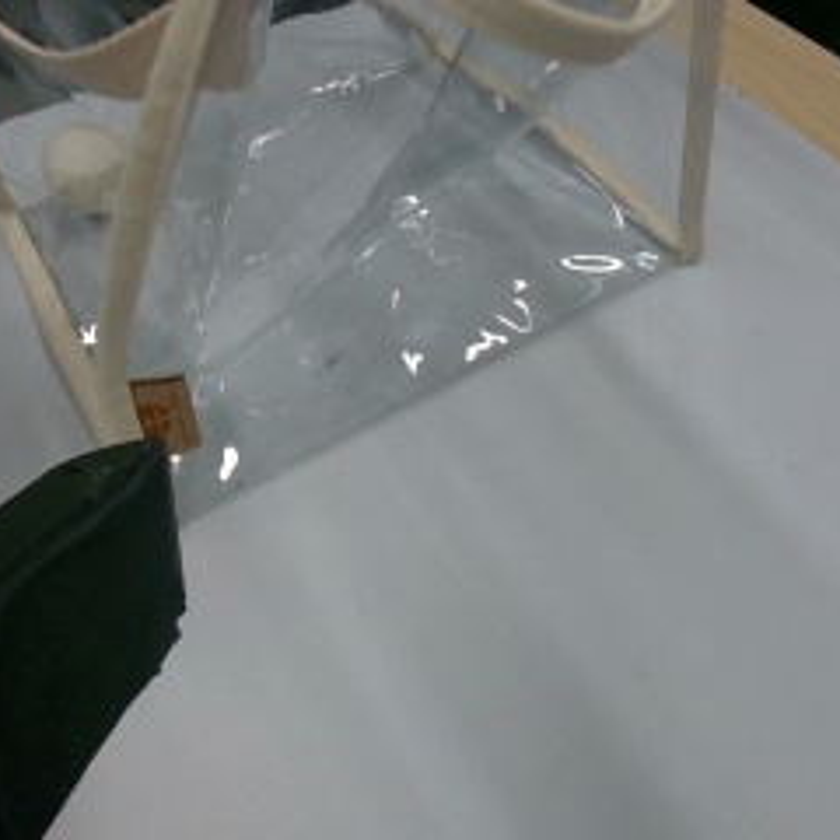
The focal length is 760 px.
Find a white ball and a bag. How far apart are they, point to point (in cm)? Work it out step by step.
White ball: pixel (85, 152), depth ≈ 37.7 cm
Bag: pixel (313, 201), depth ≈ 35.7 cm
Gap in the image plane ≈ 12.2 cm
Depth gap = 37.7 - 35.7 = 2.0 cm
Total distance = √(gap in the image plane² + depth gap²) = √(12.2² + 2.0²) = 12.4 cm
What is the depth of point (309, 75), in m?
0.41
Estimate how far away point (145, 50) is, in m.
0.19
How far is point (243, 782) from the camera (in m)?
0.22
